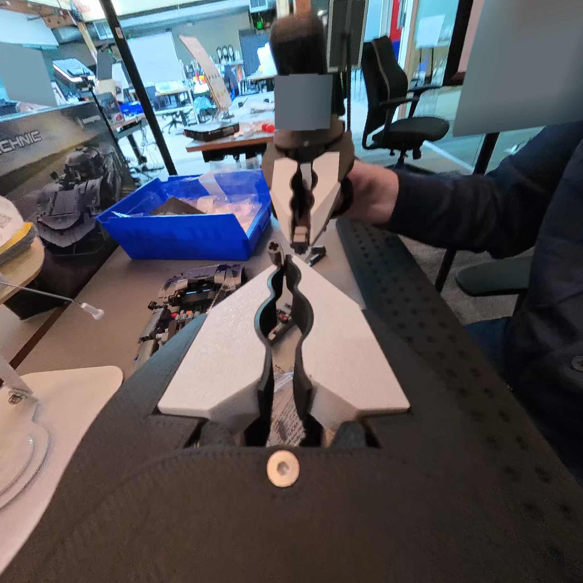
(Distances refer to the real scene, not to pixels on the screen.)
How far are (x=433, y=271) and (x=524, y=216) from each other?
3.991 feet

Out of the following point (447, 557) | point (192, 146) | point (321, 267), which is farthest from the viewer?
point (192, 146)

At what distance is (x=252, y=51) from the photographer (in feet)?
15.925

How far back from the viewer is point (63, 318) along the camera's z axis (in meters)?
0.423

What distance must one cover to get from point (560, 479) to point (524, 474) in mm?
23

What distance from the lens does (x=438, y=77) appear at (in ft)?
10.433

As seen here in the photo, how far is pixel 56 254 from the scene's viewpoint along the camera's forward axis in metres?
0.444

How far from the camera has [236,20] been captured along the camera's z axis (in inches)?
189.55

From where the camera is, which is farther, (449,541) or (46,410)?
(46,410)

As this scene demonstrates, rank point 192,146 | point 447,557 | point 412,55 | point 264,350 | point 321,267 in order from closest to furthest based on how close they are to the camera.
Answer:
point 447,557 → point 264,350 → point 321,267 → point 192,146 → point 412,55

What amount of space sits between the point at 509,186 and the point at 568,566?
15.15 inches

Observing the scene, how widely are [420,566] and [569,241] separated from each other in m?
0.369

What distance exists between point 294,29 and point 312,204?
131mm

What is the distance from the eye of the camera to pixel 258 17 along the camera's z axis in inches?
191.02

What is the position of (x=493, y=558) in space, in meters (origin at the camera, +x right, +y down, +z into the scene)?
(0.030, 0.040, 0.041)

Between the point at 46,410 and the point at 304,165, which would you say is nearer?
the point at 304,165

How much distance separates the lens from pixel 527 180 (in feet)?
1.114

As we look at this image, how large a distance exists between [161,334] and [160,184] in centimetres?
46.6

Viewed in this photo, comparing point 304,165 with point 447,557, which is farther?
point 304,165

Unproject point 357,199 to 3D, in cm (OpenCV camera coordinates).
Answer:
(8.4, -11.9, 33.4)

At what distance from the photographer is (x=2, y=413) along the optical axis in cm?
30.0

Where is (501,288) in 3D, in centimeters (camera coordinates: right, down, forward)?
(38.6, -0.6, 48.9)

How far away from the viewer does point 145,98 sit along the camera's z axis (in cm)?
125.0
